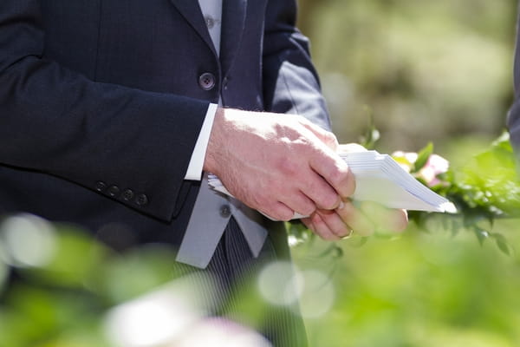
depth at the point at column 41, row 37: 100.6 cm
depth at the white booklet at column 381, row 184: 97.9 cm
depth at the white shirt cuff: 99.6 cm
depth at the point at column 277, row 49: 123.0 cm
